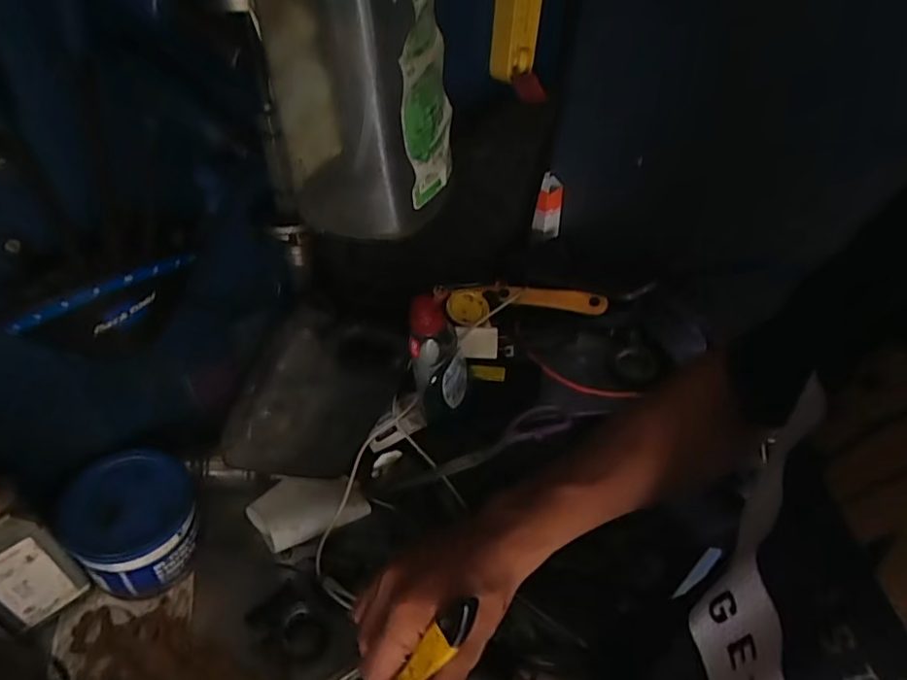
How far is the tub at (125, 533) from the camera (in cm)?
52.3
